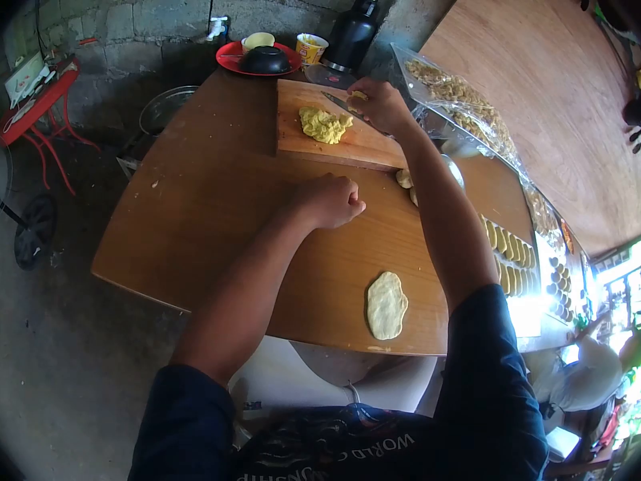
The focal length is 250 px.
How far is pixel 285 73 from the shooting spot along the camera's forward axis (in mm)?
533

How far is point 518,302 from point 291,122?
794 millimetres

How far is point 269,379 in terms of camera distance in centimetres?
47.5

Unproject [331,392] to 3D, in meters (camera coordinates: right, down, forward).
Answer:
(0.027, 0.366, 0.513)

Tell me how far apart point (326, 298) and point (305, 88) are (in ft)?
1.623

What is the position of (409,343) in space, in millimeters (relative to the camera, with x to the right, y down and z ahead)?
(161, 184, 396)

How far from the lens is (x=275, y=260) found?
11.57 inches

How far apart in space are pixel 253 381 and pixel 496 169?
3.601 ft

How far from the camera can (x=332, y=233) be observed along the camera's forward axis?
0.433 meters

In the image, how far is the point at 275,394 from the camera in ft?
1.484

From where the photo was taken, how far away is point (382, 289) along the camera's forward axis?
410mm

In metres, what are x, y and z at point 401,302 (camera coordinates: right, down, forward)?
(0.143, 0.110, 0.413)

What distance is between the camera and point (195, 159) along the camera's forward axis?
15.22 inches

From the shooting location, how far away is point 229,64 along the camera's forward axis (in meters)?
0.502

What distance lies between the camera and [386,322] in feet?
1.273

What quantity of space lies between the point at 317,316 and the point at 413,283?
199 millimetres

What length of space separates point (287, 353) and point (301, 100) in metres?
0.600
